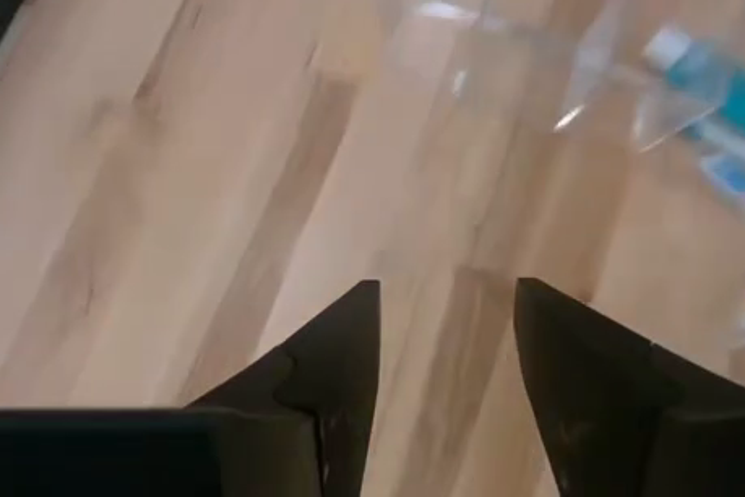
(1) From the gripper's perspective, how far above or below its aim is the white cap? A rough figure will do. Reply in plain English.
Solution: Approximately 0.04 metres up.
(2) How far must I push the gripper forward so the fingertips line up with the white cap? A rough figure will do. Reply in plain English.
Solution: Close to 0.26 metres.
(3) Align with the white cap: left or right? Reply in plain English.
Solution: My answer: right.
